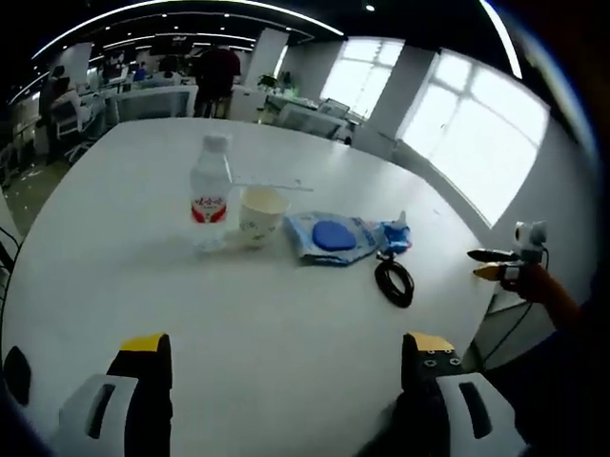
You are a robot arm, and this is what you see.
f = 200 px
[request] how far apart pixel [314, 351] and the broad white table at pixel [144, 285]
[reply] Roughly 10.1 inches
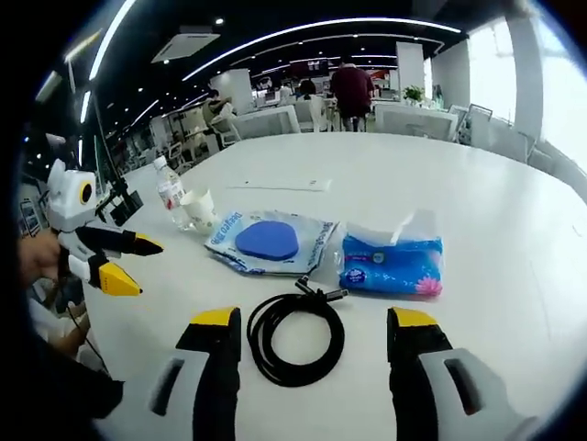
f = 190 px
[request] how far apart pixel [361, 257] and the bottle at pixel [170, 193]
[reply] Roughly 15.6 inches
